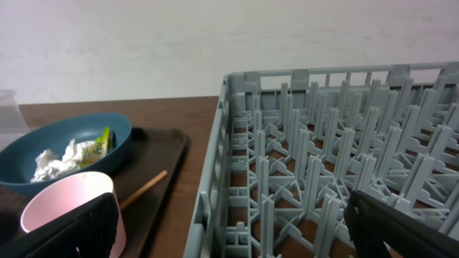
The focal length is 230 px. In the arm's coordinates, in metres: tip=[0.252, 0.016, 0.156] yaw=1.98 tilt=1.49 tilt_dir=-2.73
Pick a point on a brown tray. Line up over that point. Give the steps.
Brown tray: pixel (160, 143)
Going straight down, the gripper lands: below the picture
Gap right in the picture ≈ -0.145 m
Gap up in the picture ≈ 0.306 m
Picture right, in the arm's axes = (cos(yaw), sin(yaw)) = (cos(1.98), sin(1.98)) = (-0.398, 0.917)
Picture up, in the arm's axes = (-sin(yaw), cos(yaw)) = (-0.917, -0.398)
Move = gap right * picture right + gap up * picture up = -0.145 * (-0.398, 0.917) + 0.306 * (-0.917, -0.398) = (-0.223, -0.255) m
Goal = tip + move = (0.252, 0.016) + (-0.223, -0.255) = (0.029, -0.239) m
Length of the move = sqrt((-0.223)^2 + (-0.255)^2) = 0.339 m
Already lined up (within 0.02 m)? 0.339 >= 0.02, so no
